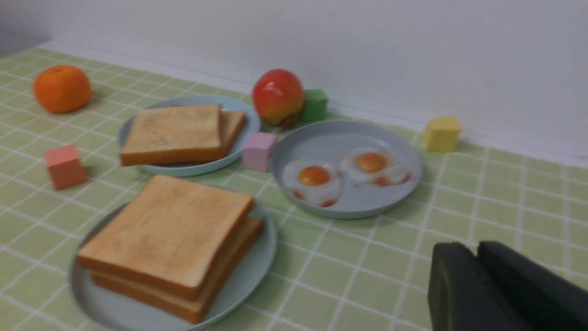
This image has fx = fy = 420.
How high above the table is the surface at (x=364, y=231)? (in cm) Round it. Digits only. 0
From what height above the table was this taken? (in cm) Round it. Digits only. 32
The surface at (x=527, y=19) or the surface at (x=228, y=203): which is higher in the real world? surface at (x=527, y=19)
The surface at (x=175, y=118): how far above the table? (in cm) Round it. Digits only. 4
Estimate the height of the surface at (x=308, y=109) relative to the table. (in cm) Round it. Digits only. 2
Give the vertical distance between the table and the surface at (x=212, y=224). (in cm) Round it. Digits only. 4
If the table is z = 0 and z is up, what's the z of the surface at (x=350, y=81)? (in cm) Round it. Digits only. 4
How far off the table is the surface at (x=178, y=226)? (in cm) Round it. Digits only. 4
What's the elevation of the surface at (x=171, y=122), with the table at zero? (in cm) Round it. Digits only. 3
